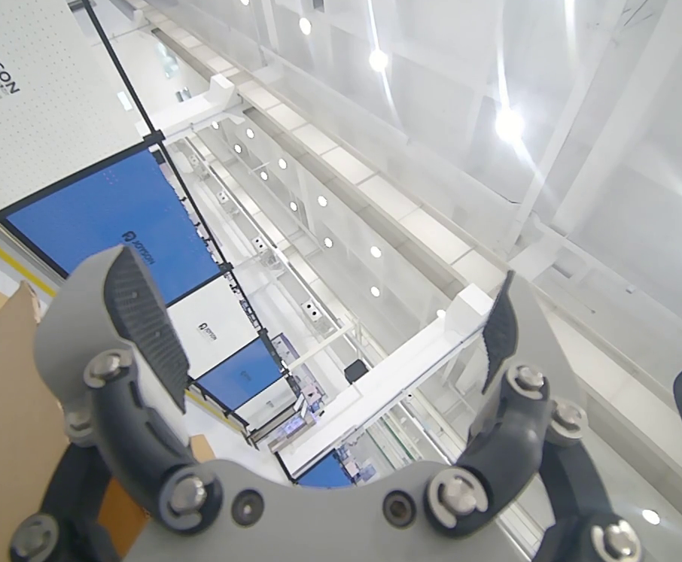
Could you check which is nearer to the camera, the surface at 563,34 or the surface at 461,56?
Answer: The closer one is the surface at 563,34.
Could you check which is nearer to the camera, the surface at 144,117 or the surface at 503,196?
Answer: The closer one is the surface at 144,117.
Could you check which is nearer to the camera, the surface at 280,52 or the surface at 649,309?
Answer: The closer one is the surface at 649,309.
Along the viewing direction, how far away is the surface at 141,31?
Answer: Roughly 8.66 m.
